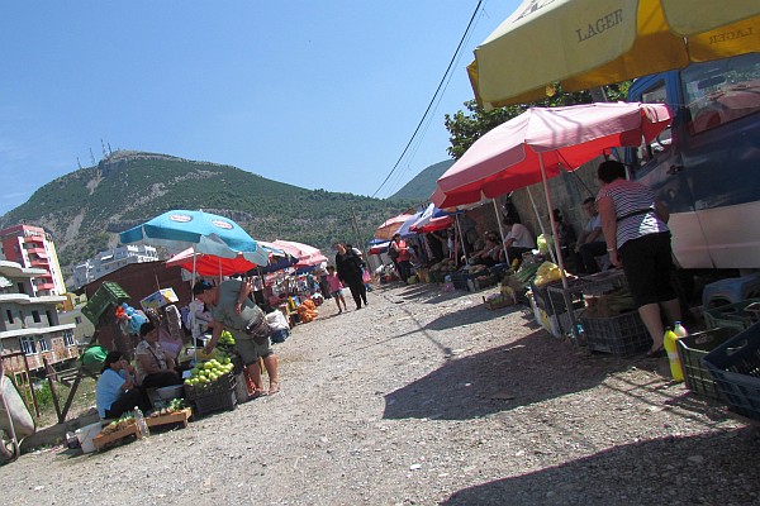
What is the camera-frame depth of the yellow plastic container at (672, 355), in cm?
474.6
